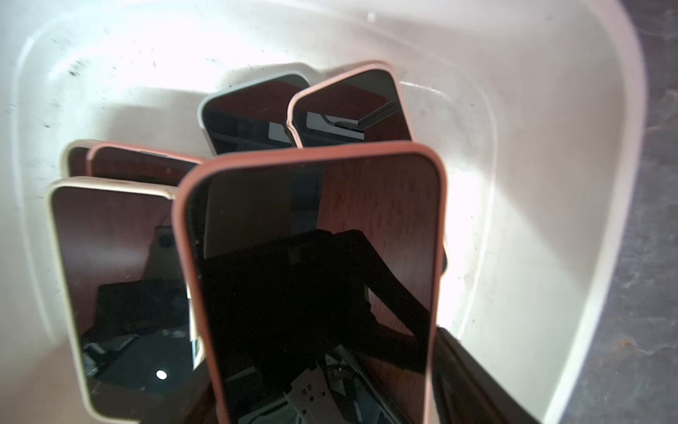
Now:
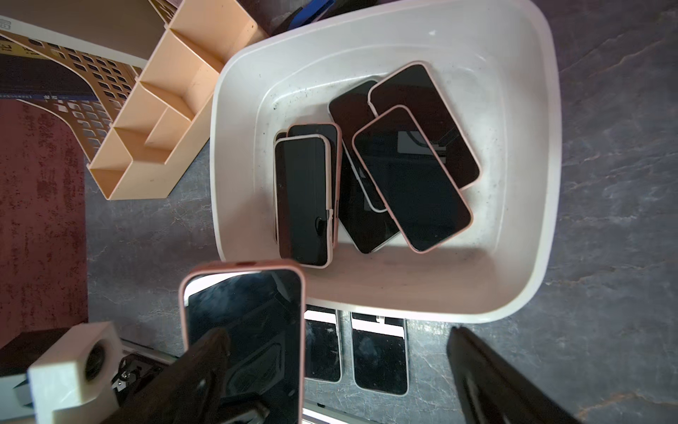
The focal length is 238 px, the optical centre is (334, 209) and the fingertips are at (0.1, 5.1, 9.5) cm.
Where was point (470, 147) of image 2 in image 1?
[444, 223]
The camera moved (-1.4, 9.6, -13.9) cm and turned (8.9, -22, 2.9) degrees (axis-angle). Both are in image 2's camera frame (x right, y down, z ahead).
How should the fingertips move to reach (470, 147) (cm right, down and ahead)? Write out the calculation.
Same point in image 1: (444, 223)
Lens distortion: small
Without the rotation = (444, 223) rotated by (-8.9, 22, -2.9) degrees = (595, 262)
Disparity in x = 595 - 470 = 125 px
Pixels from centre = 595 - 334 = 261 px
Depth = (focal length · move right - pixels from centre · move ahead) / disparity = (238 · (-1.4) - 261 · (-13.9)) / 125 = (-333.2 - (-3627.9)) / 125 = 3294.7 / 125 = 26.4 cm
Right of the camera ≈ 15.1 cm
Down from the camera ≈ -6.4 cm
Offset = (right, down, depth) - fingertips = (15.1, -6.4, 26.4) - (0.1, 5.1, 9.5) = (15.0, -11.5, 16.9) cm
Is that point where the fingertips would close? no
